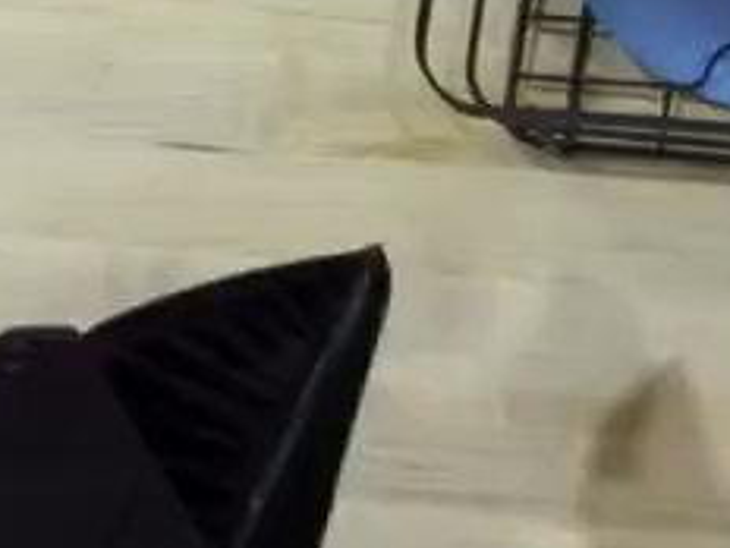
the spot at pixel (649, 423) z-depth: 444 mm
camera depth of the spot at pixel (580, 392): 455 mm
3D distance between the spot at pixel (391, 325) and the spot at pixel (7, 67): 215 mm
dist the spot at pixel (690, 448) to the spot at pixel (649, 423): 19 mm
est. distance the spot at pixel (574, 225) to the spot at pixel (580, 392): 68 mm
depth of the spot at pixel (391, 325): 482 mm
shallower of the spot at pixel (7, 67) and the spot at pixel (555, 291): the spot at pixel (555, 291)
